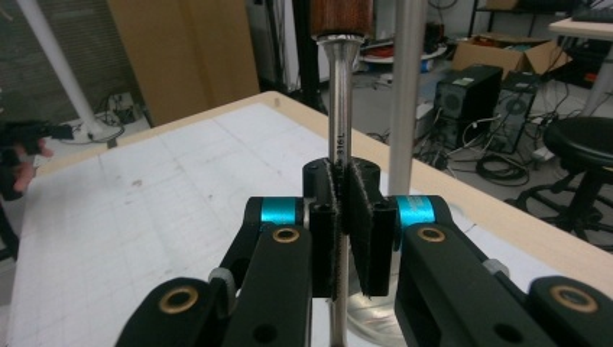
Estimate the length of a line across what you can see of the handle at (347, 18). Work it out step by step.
True size ≈ 1.8 cm
Edge pixels: (311, 18), (372, 18)
Size in pixels = 372 − 311 = 61 px
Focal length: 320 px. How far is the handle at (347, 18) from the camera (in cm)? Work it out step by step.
Depth = focal length × true size / size in pixels = 320 × 1.8 / 61 = 9.4 cm
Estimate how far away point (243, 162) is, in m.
0.577
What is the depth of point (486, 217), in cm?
41.1
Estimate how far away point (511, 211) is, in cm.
42.0
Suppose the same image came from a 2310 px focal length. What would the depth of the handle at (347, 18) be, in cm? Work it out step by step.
Depth = focal length × true size / size in pixels = 2310 × 1.8 / 61 = 68.2 cm
